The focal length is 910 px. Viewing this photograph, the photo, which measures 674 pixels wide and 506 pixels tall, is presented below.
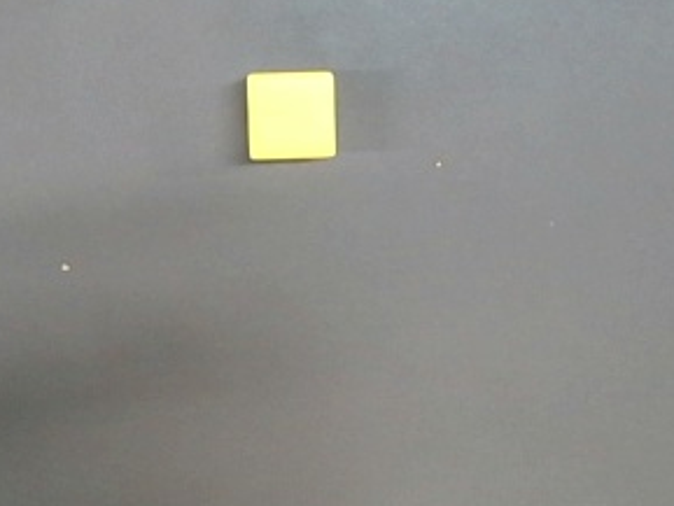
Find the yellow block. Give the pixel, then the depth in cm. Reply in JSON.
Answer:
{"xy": [292, 115], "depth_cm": 51.5}

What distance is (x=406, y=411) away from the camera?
1.975 feet

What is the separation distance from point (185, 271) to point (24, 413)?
14.6 cm

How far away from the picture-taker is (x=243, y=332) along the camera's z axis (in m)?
0.585

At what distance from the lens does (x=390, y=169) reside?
56.8 centimetres

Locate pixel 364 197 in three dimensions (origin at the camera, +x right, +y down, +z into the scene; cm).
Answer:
(1.7, -3.6, 57.1)

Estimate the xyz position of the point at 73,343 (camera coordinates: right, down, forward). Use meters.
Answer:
(-0.172, 0.059, 0.580)

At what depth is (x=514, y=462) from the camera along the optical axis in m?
0.613

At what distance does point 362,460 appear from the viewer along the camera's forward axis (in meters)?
0.607

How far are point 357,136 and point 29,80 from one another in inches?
8.13

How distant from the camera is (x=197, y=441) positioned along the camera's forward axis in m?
0.599

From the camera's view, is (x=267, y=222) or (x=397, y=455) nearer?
(x=267, y=222)

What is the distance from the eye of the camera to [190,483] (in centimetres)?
60.4

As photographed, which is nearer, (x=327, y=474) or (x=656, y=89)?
(x=656, y=89)

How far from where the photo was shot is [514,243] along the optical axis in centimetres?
58.2

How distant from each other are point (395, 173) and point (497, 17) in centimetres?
11.3

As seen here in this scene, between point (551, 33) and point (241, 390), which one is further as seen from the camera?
point (241, 390)

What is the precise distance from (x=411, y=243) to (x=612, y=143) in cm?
13.9
